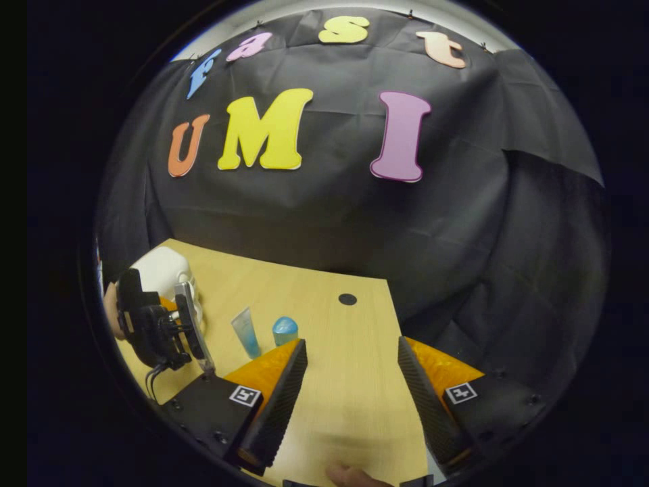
Operator: which is deeper the tube @ (245, 333) or pixel (511, 312)
Robot: Pixel (511, 312)
Operator: Depth of pixel (434, 364) from the viewer? Give it in mm.
Robot: 93 mm
Operator: Work out how far pixel (243, 282) is from pixel (214, 121). Give it in mm.
Robot: 715 mm
Operator: Find the distance between pixel (243, 282) and the camera. Give it in mm.
Robot: 661 mm
Operator: Which is at less depth: pixel (310, 314) or pixel (280, 212)?
Robot: Pixel (310, 314)
Operator: Depth estimate for pixel (362, 207), please. Give it in mm.
Robot: 669 mm
Operator: So how far away from us is pixel (214, 121) in this picture? Give it in mm.
Robot: 628 mm
